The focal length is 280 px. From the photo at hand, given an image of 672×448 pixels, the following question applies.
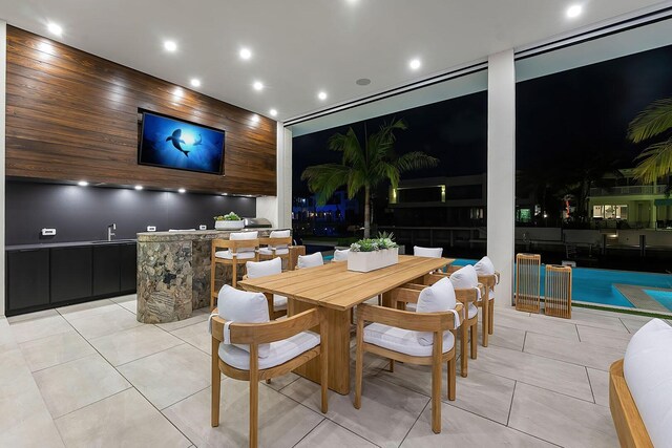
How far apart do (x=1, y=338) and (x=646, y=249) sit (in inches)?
599

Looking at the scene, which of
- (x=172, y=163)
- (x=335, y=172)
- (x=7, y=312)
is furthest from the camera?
(x=335, y=172)

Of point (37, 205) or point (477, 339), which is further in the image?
point (37, 205)

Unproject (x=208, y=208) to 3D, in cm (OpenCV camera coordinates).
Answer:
(-270, -33, 586)

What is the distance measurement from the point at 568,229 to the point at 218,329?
12.5 meters

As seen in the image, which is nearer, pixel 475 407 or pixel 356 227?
pixel 475 407

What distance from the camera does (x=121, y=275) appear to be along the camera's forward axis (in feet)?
14.3

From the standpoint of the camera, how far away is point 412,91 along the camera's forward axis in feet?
16.6

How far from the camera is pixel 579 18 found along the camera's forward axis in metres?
3.30

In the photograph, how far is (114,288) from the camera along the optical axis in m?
4.30

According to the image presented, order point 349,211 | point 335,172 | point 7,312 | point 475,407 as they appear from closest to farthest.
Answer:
point 475,407
point 7,312
point 335,172
point 349,211

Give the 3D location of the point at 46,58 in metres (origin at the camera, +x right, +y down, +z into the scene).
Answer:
(-3.72, -2.13, 3.57)

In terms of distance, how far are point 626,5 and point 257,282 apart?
4.91 meters

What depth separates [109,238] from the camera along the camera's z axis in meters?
4.58

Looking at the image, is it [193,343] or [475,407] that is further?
[193,343]

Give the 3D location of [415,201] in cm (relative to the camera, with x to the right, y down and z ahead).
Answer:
(430, -120, 1506)

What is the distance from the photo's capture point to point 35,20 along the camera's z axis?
3.27 m

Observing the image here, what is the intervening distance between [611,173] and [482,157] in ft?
14.7

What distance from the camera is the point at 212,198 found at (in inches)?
234

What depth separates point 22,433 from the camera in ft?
5.06

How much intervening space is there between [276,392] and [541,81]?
35.5 ft

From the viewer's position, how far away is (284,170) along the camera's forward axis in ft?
21.6

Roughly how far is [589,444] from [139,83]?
634 centimetres
